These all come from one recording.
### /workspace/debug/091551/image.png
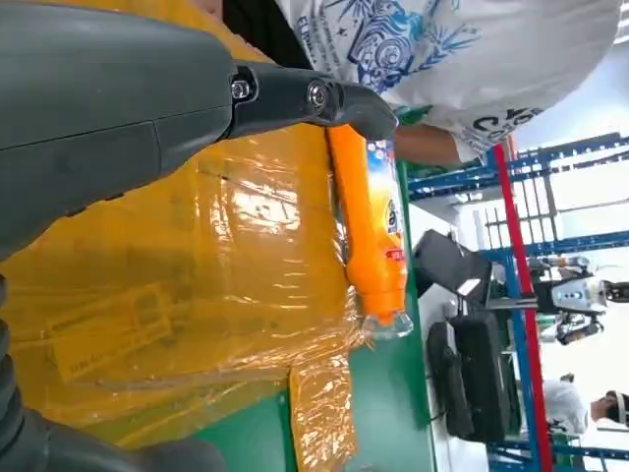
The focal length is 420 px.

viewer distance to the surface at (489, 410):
88 centimeters
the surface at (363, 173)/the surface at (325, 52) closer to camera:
the surface at (363, 173)
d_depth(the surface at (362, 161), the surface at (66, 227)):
29 centimeters
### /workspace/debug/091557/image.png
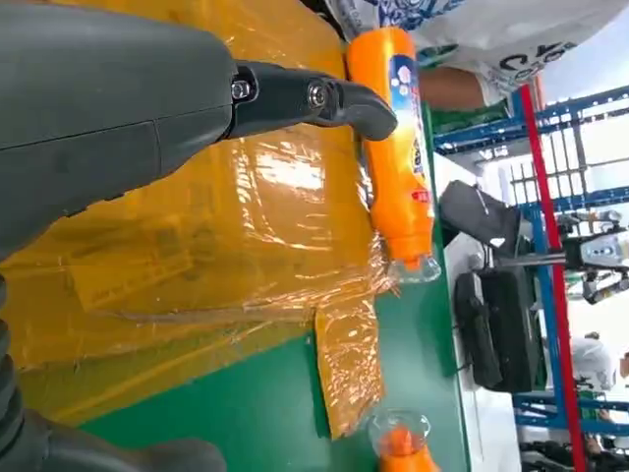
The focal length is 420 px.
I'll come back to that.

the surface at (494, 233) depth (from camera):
84 centimeters
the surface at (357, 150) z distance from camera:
53 centimeters
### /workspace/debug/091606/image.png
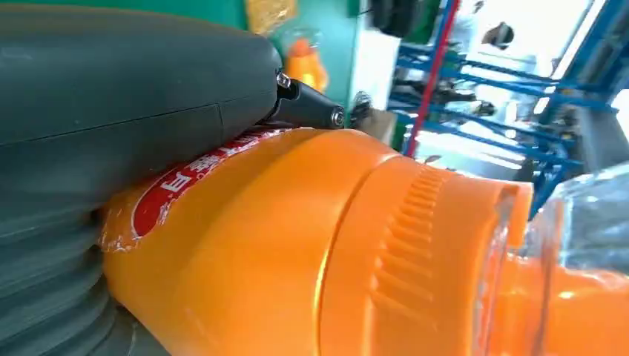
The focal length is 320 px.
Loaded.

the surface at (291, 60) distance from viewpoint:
51 centimeters
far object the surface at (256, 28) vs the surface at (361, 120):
the surface at (361, 120)
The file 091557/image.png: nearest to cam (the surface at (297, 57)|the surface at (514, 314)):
the surface at (297, 57)
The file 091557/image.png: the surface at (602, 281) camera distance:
401 centimeters
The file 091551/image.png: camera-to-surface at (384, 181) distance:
51 centimeters
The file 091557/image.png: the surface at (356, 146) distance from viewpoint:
53 centimeters
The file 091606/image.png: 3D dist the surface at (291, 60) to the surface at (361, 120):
60 centimeters
